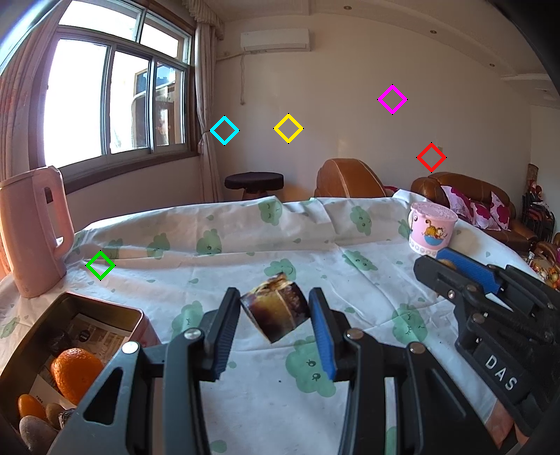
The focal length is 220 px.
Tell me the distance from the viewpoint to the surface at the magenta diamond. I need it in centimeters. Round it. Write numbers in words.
One hundred eighty-three centimetres.
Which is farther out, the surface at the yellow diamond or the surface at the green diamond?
The surface at the yellow diamond.
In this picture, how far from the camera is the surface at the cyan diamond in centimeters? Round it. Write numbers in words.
Two hundred twenty-five centimetres.
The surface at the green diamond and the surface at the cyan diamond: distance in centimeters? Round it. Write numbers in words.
Two hundred thirty-nine centimetres.
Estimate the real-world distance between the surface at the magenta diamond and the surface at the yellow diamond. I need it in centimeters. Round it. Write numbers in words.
One hundred thirty-three centimetres.
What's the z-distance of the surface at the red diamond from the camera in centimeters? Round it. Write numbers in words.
Two hundred one centimetres.
